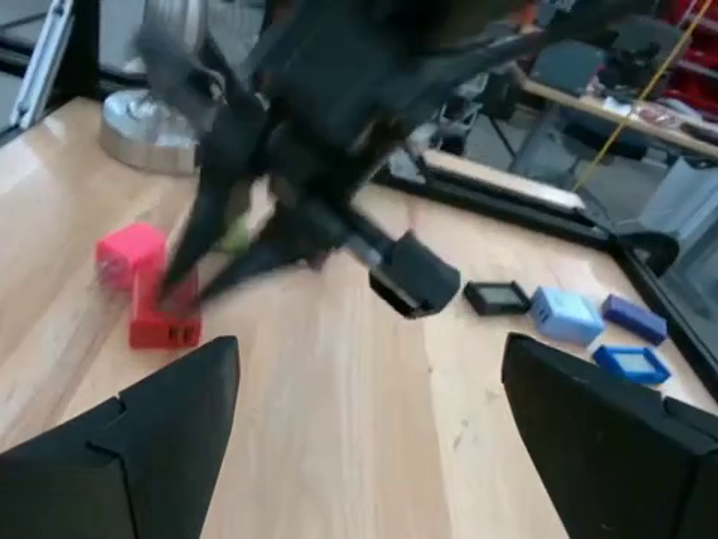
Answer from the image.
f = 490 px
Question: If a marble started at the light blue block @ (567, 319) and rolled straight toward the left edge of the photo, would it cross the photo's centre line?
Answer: yes

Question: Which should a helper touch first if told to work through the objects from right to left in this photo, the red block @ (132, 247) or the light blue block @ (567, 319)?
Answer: the light blue block

